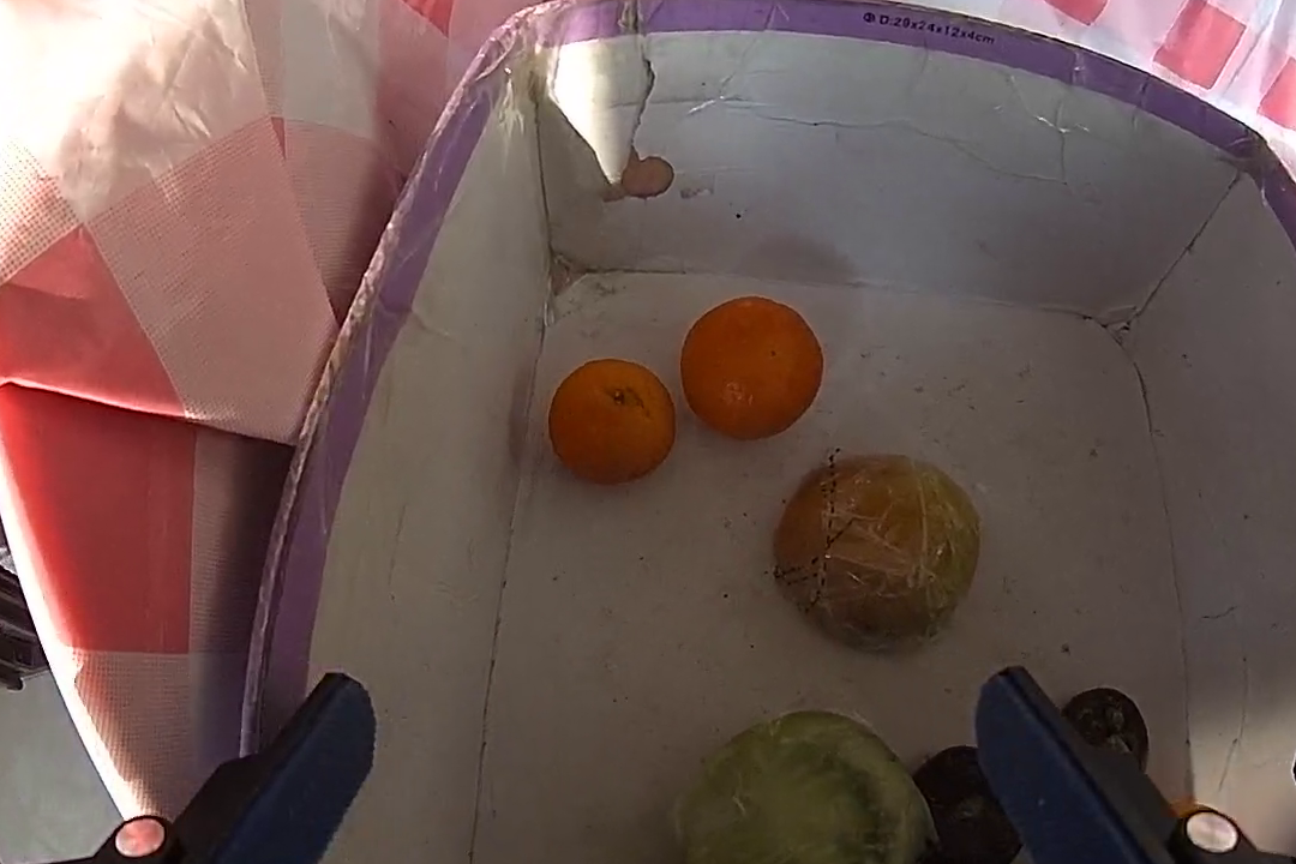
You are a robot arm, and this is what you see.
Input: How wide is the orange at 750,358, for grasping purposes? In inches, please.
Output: It's about 1.7 in across.
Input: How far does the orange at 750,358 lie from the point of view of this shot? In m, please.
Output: Roughly 0.221 m.
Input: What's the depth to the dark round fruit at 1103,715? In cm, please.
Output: Maybe 19.2 cm.
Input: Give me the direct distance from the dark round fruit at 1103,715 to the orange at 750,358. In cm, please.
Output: About 15.7 cm apart.
